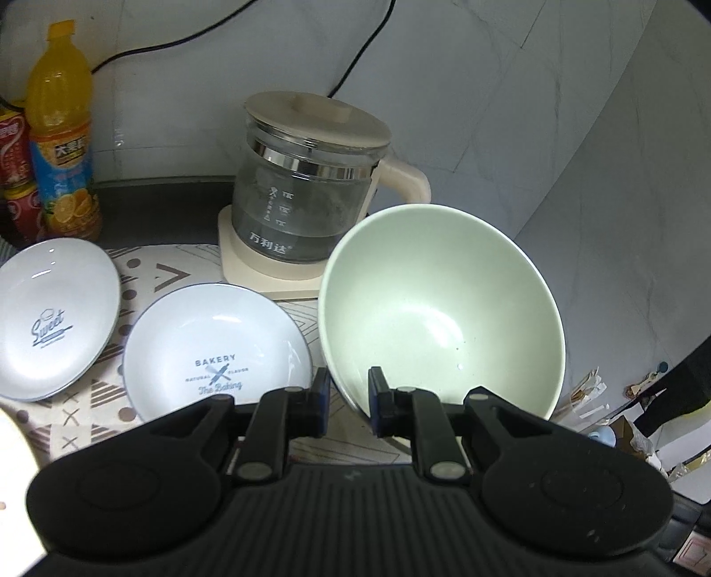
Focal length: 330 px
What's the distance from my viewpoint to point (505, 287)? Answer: 8.0 in.
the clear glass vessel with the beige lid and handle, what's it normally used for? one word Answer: Boiling
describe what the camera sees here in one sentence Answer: A black gripper is at a pale green bowl on a patterned mat, with white dishes, a glass kettle and drinks around it against a grey marbled wall.
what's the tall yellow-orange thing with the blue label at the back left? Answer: It's a plastic bottle of orange drink.
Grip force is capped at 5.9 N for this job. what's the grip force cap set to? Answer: 5.9 N
